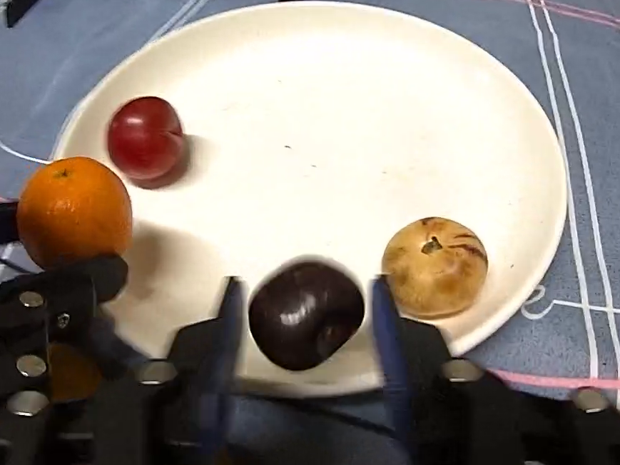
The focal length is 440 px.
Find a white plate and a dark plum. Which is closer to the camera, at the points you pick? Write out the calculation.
White plate: at (531, 112), depth ≈ 21.2 cm
Dark plum: at (305, 313), depth ≈ 10.7 cm
Comparison: 10.7 < 21.2
Closer: dark plum
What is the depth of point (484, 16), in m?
0.316
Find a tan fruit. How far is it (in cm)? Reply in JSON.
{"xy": [433, 266], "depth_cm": 15.0}
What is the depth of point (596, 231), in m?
0.186
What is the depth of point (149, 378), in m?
0.071
